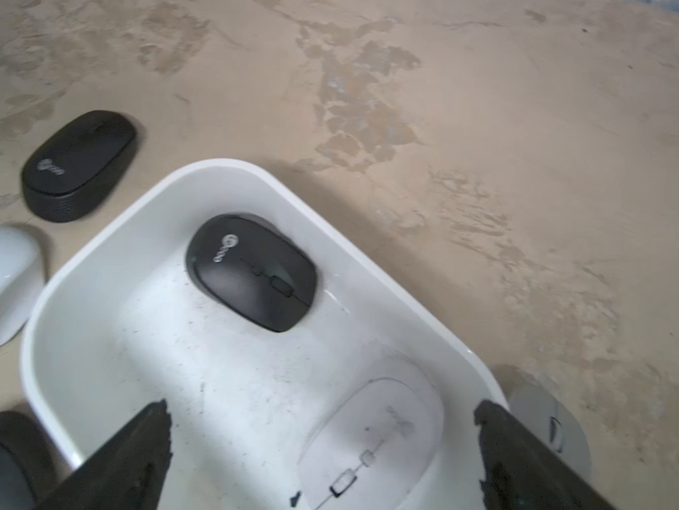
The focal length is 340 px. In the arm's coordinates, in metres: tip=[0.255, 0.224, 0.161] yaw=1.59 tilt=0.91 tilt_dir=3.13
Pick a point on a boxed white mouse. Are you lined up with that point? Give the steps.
Boxed white mouse: at (367, 445)
Where the gripper would land if it went straight down: (314, 415)
Offset right in the picture: about 0.031 m
Offset up in the picture: about -0.014 m
Picture right, in the arm's axes = (cos(yaw), sin(yaw)) = (cos(1.59), sin(1.59)) = (-0.019, 1.000)
Picture up, in the arm's axes = (-sin(yaw), cos(yaw)) = (-1.000, -0.019)
Move = offset right * picture right + offset up * picture up = 0.031 * (-0.019, 1.000) + (-0.014) * (-1.000, -0.019) = (0.013, 0.031) m
Goal = tip + move = (0.255, 0.224) + (0.013, 0.031) = (0.268, 0.255) m
Distance to move = sqrt(0.013^2 + 0.031^2) = 0.034 m
Lined up (within 0.02 m)? 0.034 >= 0.02, so no
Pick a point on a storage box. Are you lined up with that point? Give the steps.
Storage box: at (222, 165)
Where the gripper would land if it went straight down: (314, 415)
Offset right in the picture: about -0.064 m
Offset up in the picture: about 0.138 m
Picture right, in the arm's axes = (cos(yaw), sin(yaw)) = (cos(1.59), sin(1.59)) = (-0.019, 1.000)
Picture up, in the arm's axes = (-sin(yaw), cos(yaw)) = (-1.000, -0.019)
Move = offset right * picture right + offset up * picture up = -0.064 * (-0.019, 1.000) + 0.138 * (-1.000, -0.019) = (-0.137, -0.067) m
Goal = tip + move = (0.255, 0.224) + (-0.137, -0.067) = (0.118, 0.157) m
Distance to move = sqrt((-0.137)^2 + (-0.067)^2) = 0.153 m
Lined up (within 0.02 m)? 0.153 >= 0.02, so no
